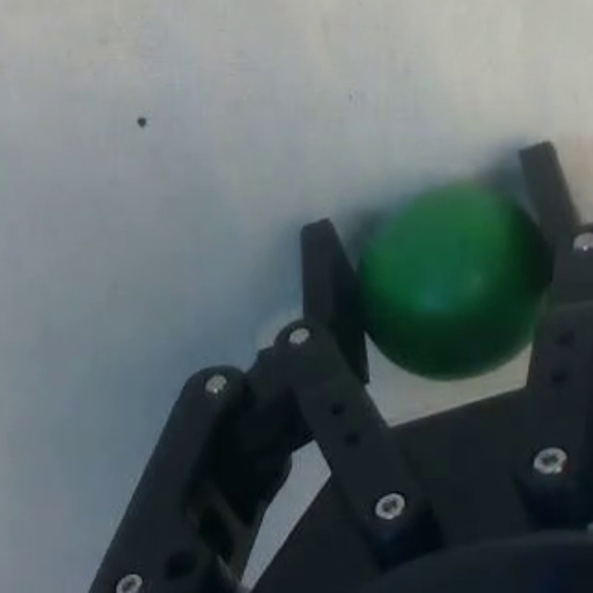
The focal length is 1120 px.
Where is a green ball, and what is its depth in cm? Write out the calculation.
Location: (451, 279)
Edges: (431, 189), (481, 373)
Apparent size = √((481 − 431)² + (373 − 189)²) = 191 px
True size ≈ 4.3 cm
Distance = focal length × true size ÷ apparent size = 1120 × 4.3 ÷ 191 = 25.2 cm
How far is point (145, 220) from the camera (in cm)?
26.9
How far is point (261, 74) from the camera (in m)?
0.24
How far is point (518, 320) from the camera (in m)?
0.24
